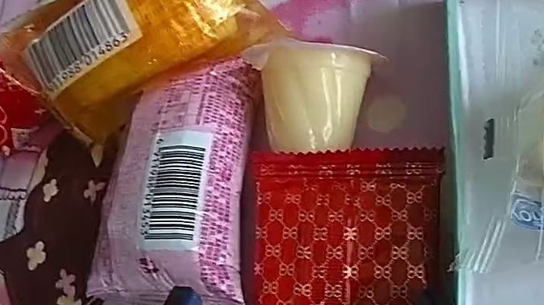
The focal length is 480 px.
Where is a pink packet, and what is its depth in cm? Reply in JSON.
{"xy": [176, 198], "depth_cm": 14.4}
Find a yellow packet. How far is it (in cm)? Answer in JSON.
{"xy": [141, 33], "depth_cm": 15.0}
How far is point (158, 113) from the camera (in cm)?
16.0
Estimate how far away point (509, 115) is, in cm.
12.2
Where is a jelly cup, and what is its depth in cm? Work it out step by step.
Location: (314, 105)
Edge pixels: (315, 42), (315, 152)
Size in the image = 152 − 42 = 110 px
Actual size ≈ 3.5 cm
Distance from the camera = focal length × actual size / size in the image = 480 × 3.5 / 110 = 15.3 cm
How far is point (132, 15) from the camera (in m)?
0.147
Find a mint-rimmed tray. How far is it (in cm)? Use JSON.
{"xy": [459, 87], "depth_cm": 13.5}
